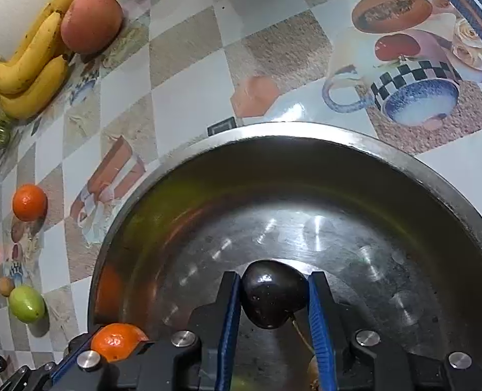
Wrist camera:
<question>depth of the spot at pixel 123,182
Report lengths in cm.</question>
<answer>22.4 cm.</answer>
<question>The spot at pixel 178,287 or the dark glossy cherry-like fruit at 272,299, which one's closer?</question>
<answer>That would be the dark glossy cherry-like fruit at 272,299.</answer>
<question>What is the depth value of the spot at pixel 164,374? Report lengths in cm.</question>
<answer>It's about 6.3 cm away.</answer>
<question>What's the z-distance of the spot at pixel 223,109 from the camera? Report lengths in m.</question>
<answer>About 0.189 m.</answer>
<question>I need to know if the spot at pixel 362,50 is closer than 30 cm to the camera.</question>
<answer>yep</answer>
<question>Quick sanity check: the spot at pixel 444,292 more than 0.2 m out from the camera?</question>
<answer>nope</answer>
